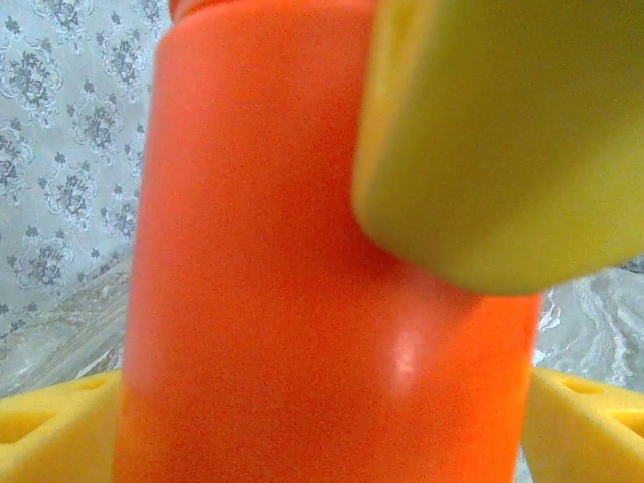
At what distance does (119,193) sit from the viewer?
519 millimetres

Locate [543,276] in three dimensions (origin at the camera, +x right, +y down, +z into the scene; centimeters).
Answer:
(2.0, 0.3, 3.7)

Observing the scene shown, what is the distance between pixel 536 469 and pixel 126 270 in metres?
0.522

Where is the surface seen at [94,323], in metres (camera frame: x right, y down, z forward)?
(-0.254, 0.089, 0.428)

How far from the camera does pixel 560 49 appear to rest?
2.6 cm

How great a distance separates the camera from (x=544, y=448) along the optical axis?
0.242ft

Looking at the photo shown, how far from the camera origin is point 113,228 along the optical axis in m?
0.524

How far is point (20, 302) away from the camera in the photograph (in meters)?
0.435

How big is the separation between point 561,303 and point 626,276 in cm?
13.3

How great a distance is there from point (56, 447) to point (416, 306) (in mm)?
60

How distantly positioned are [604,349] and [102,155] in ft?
2.039

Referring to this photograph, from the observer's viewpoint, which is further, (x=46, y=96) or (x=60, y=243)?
(x=60, y=243)

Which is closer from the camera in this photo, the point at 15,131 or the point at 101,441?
the point at 101,441

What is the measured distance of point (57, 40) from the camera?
406mm

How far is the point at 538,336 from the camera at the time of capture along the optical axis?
0.435 m

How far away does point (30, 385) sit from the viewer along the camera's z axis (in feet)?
1.184

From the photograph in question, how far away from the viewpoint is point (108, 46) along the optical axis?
0.456 metres

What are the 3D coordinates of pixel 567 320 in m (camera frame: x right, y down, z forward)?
(0.281, 0.092, 0.457)

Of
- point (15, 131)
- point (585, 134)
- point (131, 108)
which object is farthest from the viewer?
point (131, 108)

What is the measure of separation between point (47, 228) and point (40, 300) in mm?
86

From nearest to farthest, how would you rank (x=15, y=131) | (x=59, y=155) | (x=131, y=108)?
(x=15, y=131) < (x=59, y=155) < (x=131, y=108)

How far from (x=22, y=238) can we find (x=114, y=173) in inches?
5.18

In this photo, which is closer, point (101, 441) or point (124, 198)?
point (101, 441)
